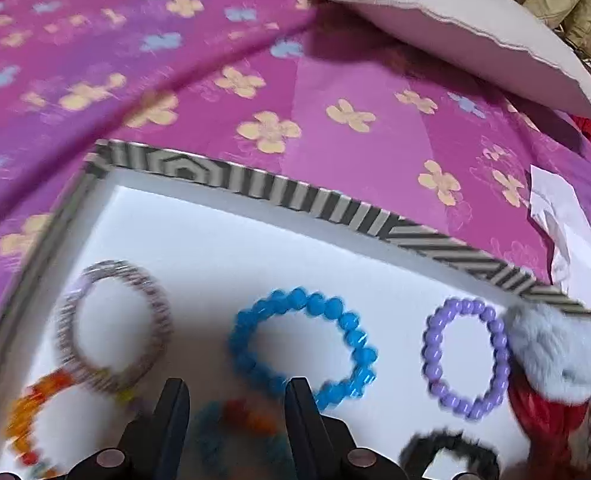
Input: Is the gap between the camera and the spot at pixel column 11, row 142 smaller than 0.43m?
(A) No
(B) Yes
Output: B
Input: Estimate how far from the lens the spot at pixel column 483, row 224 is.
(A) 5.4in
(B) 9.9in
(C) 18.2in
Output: B
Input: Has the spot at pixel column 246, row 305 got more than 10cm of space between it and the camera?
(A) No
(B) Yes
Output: B
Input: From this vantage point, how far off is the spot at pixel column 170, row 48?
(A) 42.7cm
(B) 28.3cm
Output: B
